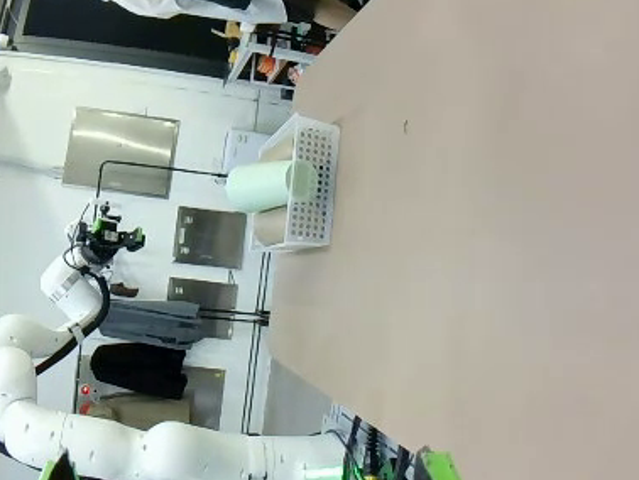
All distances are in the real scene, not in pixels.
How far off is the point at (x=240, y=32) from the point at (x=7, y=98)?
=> Approximately 201.4 cm
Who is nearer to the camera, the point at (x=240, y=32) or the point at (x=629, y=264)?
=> The point at (x=629, y=264)
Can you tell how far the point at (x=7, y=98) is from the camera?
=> Approximately 394.7 cm
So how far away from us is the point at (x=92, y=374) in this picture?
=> Approximately 392.0 cm
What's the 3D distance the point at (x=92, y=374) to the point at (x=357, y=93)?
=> Approximately 360.0 cm
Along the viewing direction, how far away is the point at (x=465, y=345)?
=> Approximately 53.6 cm
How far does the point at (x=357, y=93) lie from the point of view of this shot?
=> Approximately 90.3 cm
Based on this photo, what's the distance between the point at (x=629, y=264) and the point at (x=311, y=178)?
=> Approximately 59.0 cm
